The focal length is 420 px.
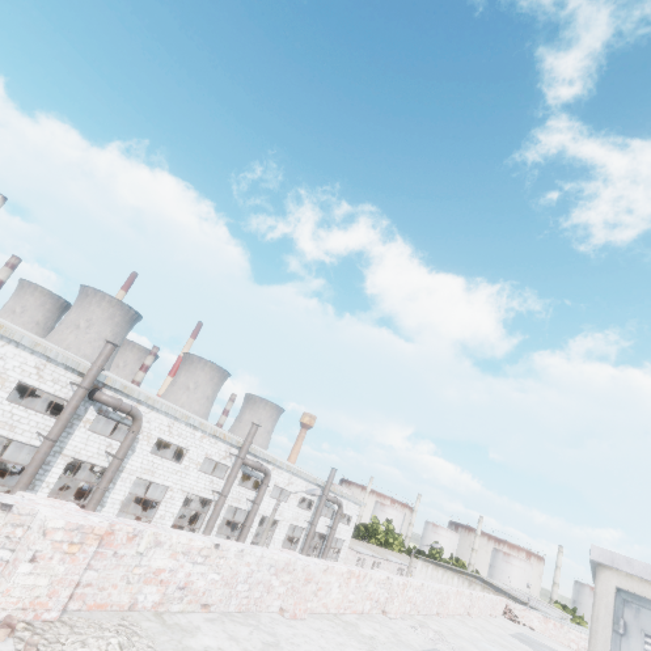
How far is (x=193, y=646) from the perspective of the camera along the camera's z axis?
4.50 metres

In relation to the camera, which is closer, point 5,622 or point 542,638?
point 5,622

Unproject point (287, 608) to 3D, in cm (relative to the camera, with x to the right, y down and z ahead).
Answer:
(-61, 447, 678)

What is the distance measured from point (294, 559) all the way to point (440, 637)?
538 cm

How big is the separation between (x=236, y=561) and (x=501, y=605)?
73.2 feet

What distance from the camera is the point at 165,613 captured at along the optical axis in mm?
5000

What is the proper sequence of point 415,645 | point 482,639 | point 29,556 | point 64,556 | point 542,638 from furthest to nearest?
point 542,638, point 482,639, point 415,645, point 64,556, point 29,556

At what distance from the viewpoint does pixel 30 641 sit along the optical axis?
3236 mm

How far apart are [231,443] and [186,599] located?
28.1m

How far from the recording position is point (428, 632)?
992 centimetres

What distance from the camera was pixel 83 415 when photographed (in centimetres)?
2306

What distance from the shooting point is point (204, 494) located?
30693mm

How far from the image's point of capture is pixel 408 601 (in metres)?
11.4

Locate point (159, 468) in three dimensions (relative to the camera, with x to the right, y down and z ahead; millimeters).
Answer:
(-10773, 9240, 27340)

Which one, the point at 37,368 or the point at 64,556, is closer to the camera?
the point at 64,556

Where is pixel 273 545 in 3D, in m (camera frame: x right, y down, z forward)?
(-4.67, 19.45, 37.68)

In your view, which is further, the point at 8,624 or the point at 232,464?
the point at 232,464

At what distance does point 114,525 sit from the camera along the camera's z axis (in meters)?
4.39

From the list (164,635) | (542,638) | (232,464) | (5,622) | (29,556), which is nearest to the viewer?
(5,622)

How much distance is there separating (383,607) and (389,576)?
25.8 inches

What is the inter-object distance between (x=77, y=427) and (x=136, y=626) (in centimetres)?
2197

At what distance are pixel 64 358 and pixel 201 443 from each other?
11522 mm

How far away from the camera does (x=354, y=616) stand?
28.8 ft
